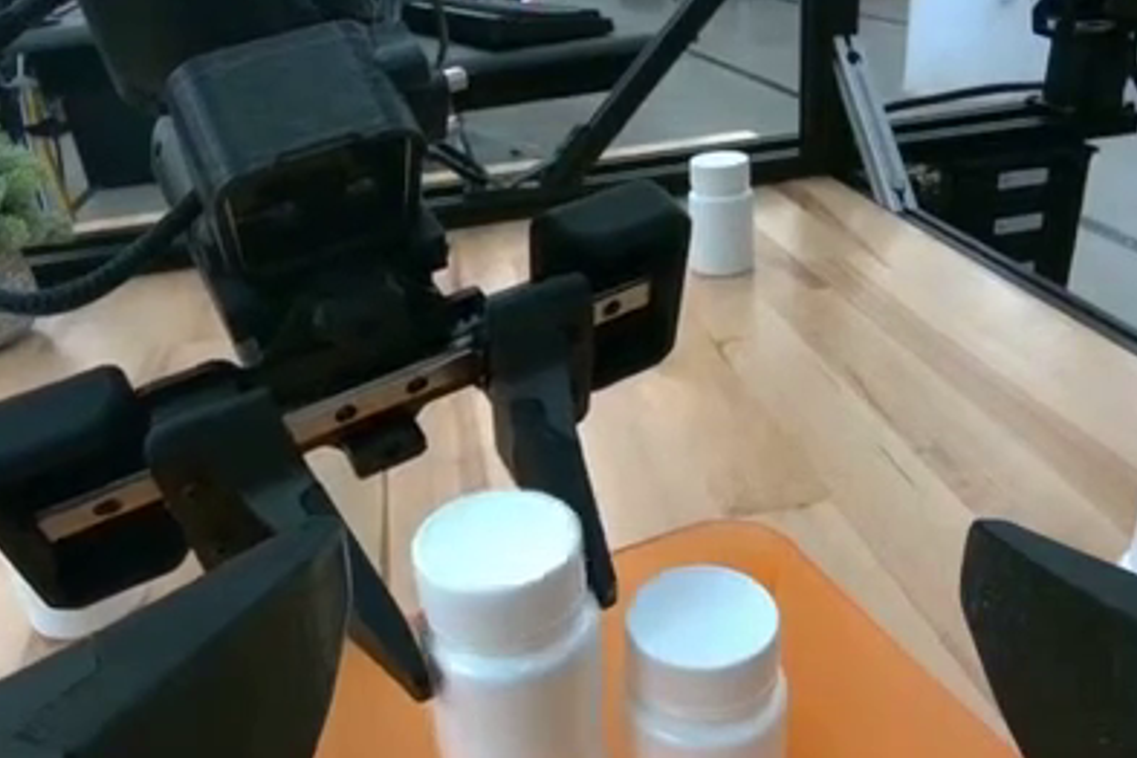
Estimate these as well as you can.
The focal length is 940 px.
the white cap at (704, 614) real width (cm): 3.3
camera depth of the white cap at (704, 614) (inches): 8.7
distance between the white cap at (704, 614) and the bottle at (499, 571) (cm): 5.7
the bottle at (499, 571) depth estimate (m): 0.189
